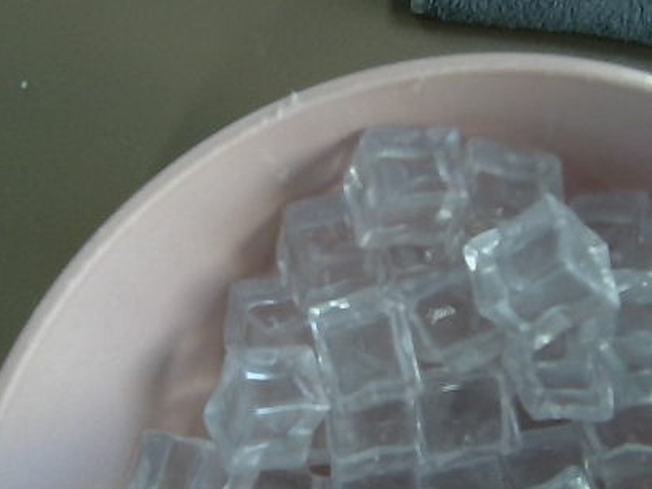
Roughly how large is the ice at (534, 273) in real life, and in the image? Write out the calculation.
Real size ≈ 3.0 cm
Endpoints: (476, 300), (601, 243)
Apparent size = √((601 − 476)² + (300 − 243)²) = 137 px
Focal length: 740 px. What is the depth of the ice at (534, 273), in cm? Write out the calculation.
Depth = focal length × real size / apparent size = 740 × 3.0 / 137 = 16.2 cm
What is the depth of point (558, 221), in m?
0.160
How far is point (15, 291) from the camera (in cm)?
23.6
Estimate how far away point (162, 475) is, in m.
0.177
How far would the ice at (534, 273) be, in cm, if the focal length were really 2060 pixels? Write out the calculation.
Depth = focal length × real size / apparent size = 2060 × 3.0 / 137 = 45.1 cm
